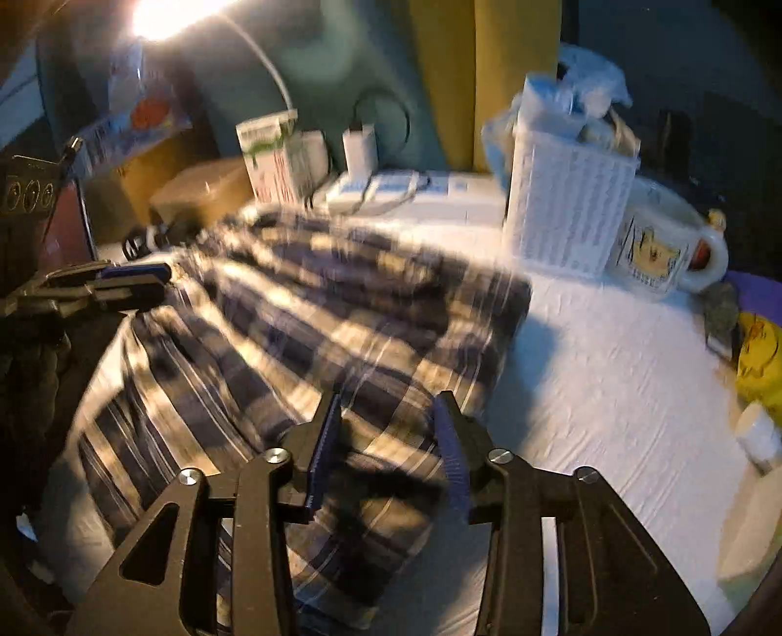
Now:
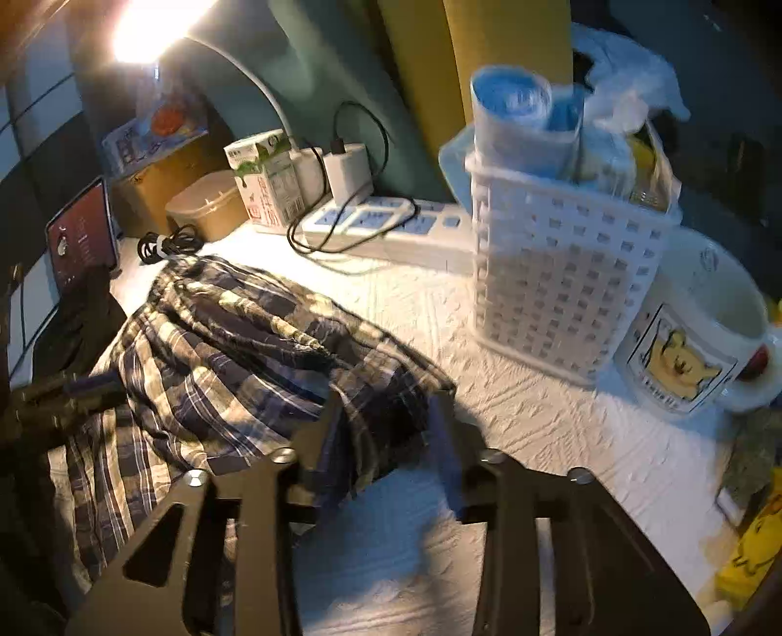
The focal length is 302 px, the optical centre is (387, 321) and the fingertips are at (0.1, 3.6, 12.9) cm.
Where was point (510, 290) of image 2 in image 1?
[541, 218]
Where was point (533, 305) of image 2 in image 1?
[556, 227]
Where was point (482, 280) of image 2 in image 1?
[521, 212]
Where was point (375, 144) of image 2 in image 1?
[392, 126]
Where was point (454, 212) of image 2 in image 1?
[462, 178]
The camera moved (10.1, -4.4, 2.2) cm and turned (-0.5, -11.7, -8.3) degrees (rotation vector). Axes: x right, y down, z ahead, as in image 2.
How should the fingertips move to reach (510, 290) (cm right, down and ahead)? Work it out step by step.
In image 1: (541, 218)
Lens distortion: too large to triangulate
Depth by eye ≈ 14.5 cm
Right of the camera ≈ 6.3 cm
Down from the camera ≈ -1.6 cm
Offset = (right, down, depth) - fingertips = (6.3, -1.6, 14.5) - (0.1, 3.6, 12.9) = (6.2, -5.2, 1.6) cm
Between the fingers? no
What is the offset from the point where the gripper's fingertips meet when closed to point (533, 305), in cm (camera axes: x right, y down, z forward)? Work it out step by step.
In image 1: (556, 227)
Lens distortion: too large to triangulate
Depth by eye ≈ 14.2 cm
Right of the camera ≈ 7.5 cm
Down from the camera ≈ -0.8 cm
Offset = (right, down, depth) - fingertips = (7.5, -0.8, 14.2) - (0.1, 3.6, 12.9) = (7.4, -4.4, 1.3) cm
Between the fingers? no
